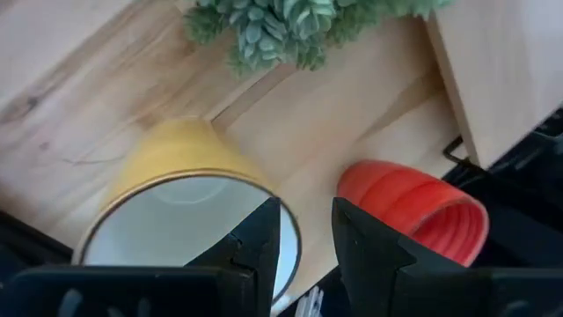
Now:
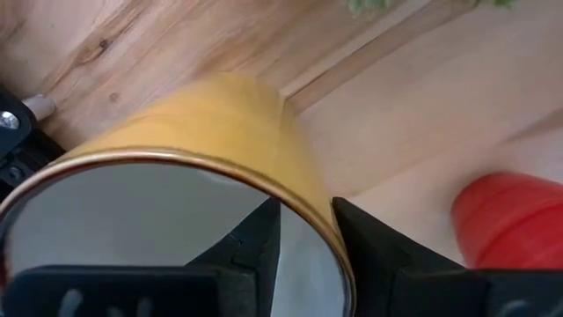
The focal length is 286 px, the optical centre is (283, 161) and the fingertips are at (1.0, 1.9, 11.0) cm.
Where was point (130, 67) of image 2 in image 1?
[60, 119]
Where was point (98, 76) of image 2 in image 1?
[27, 129]
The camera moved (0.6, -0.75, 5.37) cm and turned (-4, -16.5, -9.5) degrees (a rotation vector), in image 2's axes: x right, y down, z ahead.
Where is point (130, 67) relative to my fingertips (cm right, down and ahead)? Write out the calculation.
Same point in image 1: (60, 119)
Lens distortion: small
Without the rotation = (60, 119) rotated by (4, 16.5, 9.5) degrees = (178, 81)
Parallax in x = 178 - 130 = 48 px
Pixels from centre = 178 - 283 = -105 px
Depth = (focal length * move right - pixels from centre * move ahead) / parallax = (286 * 0.6 - (-105) * 5.37) / 48 = (171.6 - (-563.85)) / 48 = 735.45 / 48 = 15.3 cm
Right of the camera = (x - centre x) * depth / focal length = (130 - 283) * 15.3 / 286 = -8.2 cm
Down from the camera = (y - centre y) * depth / focal length = (67 - 161) * 15.3 / 286 = -5.0 cm
Offset = (right, down, depth) - fingertips = (-8.2, -5.0, 15.3) - (1.0, 1.9, 11.0) = (-9.2, -6.9, 4.3) cm
Between the fingers? no
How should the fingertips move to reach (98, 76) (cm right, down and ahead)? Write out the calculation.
Same point in image 1: (27, 129)
Lens distortion: small
Without the rotation = (27, 129) rotated by (4, 16.5, 9.5) degrees = (153, 87)
Parallax in x = 153 - 98 = 55 px
Pixels from centre = 153 - 283 = -130 px
Depth = (focal length * move right - pixels from centre * move ahead) / parallax = (286 * 0.6 - (-130) * 5.37) / 55 = (171.6 - (-698.1)) / 55 = 869.7 / 55 = 15.8 cm
Right of the camera: about -10.4 cm
Down from the camera: about -4.8 cm
Offset = (right, down, depth) - fingertips = (-10.4, -4.8, 15.8) - (1.0, 1.9, 11.0) = (-11.4, -6.7, 4.8) cm
Between the fingers? no
